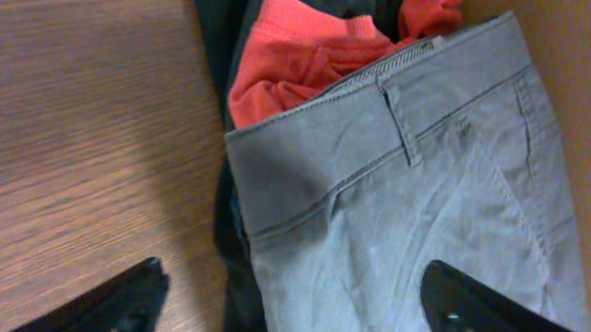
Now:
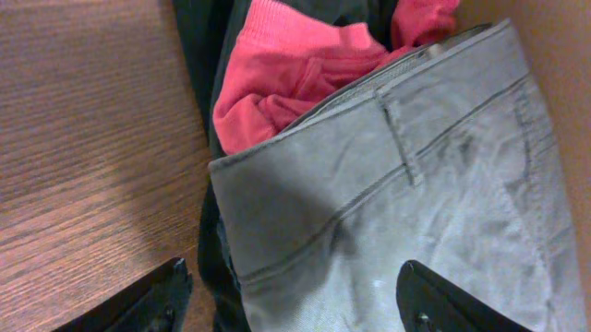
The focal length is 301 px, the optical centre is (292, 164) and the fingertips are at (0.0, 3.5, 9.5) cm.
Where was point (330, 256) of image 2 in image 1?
[330, 222]
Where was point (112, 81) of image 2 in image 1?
[139, 68]
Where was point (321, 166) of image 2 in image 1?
[323, 142]
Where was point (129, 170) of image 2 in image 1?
[153, 148]
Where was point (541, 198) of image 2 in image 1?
[542, 187]
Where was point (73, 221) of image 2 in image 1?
[105, 191]
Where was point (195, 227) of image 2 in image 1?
[210, 202]
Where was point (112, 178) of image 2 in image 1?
[138, 155]
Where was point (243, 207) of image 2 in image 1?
[253, 172]
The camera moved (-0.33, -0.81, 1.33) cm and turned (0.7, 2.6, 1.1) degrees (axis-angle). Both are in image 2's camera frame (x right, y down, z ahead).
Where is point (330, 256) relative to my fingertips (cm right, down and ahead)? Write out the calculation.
Match in image 1: (330, 222)
Lens distortion: small
Corrected for the turn = (330, 222) rotated by (-0.7, -2.6, -1.1) degrees = (317, 225)
Shift in y = 225 - 256 = -31 px
Pixels from centre = 225 - 164 = 61 px
Depth = (focal length * move down - pixels from centre * move ahead) / shift = (301 * (-0.81) - 61 * 1.33) / (-31) = (-243.81 - 81.13) / (-31) = -324.94 / (-31) = 10.5 cm
Right of the camera = (x - centre x) * depth / focal length = (330 - 292) * 10.5 / 301 = 1.3 cm
Down from the camera = (y - centre y) * depth / focal length = (256 - 164) * 10.5 / 301 = 3.2 cm
From the fingertips = (right, down, depth) - fingertips = (1.3, 3.2, 10.5) - (0.0, 3.5, 9.5) = (1.3, -0.3, 1.0) cm
Between the fingers? maybe
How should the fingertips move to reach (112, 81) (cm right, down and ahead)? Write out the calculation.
Match in image 1: (139, 68)
Lens distortion: small
Corrected for the turn = (139, 68) rotated by (-0.7, -2.6, -1.1) degrees = (120, 73)
Shift in x = 120 - 112 = 8 px, too small to triangulate
Estimated depth: about 14.5 cm
Right of the camera: about -8.8 cm
Down from the camera: about -4.1 cm
From the fingertips = (right, down, depth) - fingertips = (-8.8, -4.1, 14.5) - (0.0, 3.5, 9.5) = (-8.8, -7.6, 5.0) cm
Between the fingers? no
